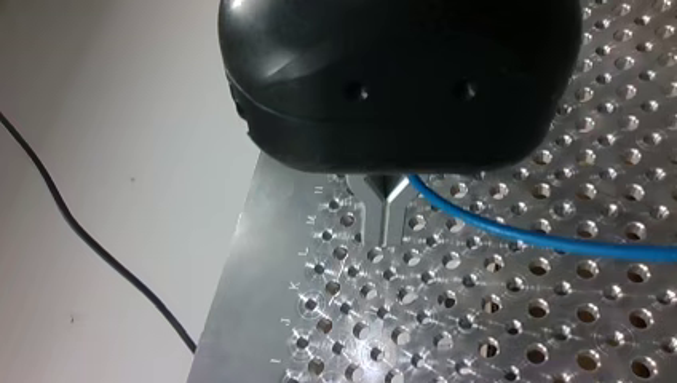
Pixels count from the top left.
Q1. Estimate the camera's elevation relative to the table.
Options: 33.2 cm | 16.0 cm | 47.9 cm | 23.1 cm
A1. 23.1 cm

